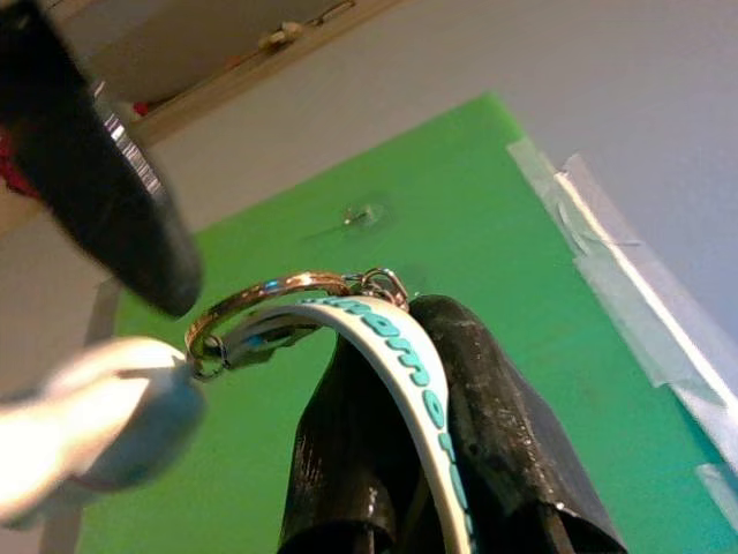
**Would you say point (728, 285) sits under 70 cm away from the camera? Answer yes or no.**
Yes.

**How far into the scene is point (385, 448), counting from the camera? Roughly is fine.**
6 cm.

**Work out how far point (642, 358) is from point (721, 177). Roughly is fine.**
19 cm.

**does the camera sit more than 19 cm from point (721, 177)
Answer yes or no.**
Yes.

